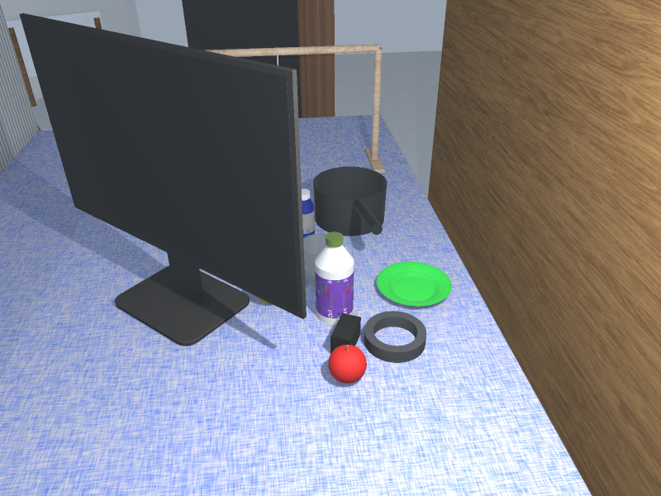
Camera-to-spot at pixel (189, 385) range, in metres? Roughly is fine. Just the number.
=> 0.91
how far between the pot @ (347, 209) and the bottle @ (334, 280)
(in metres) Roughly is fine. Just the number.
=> 0.31
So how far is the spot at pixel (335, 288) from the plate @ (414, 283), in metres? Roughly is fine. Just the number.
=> 0.21
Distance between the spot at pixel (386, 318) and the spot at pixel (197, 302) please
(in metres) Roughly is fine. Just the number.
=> 0.36
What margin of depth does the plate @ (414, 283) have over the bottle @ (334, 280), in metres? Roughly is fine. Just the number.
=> 0.15
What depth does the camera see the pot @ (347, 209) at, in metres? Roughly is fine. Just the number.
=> 1.25
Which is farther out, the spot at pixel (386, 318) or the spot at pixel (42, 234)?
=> spot at pixel (42, 234)
